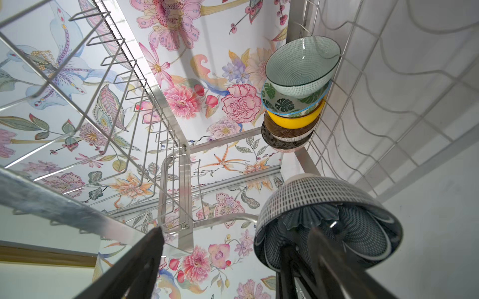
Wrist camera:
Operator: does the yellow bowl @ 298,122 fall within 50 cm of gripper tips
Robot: Yes
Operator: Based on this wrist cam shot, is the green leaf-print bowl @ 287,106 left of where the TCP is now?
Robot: No
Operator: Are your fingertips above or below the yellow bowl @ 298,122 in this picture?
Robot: In the picture, the fingertips are below the yellow bowl @ 298,122.
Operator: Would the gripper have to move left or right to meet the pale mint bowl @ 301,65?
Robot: The answer is right.
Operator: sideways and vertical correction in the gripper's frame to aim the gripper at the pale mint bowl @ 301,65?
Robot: You'd move 123 mm right and 70 mm up.
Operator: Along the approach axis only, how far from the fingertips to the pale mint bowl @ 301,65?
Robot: 275 mm from the fingertips.
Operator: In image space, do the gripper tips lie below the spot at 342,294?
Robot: No.
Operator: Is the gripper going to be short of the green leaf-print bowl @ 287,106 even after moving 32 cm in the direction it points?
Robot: No
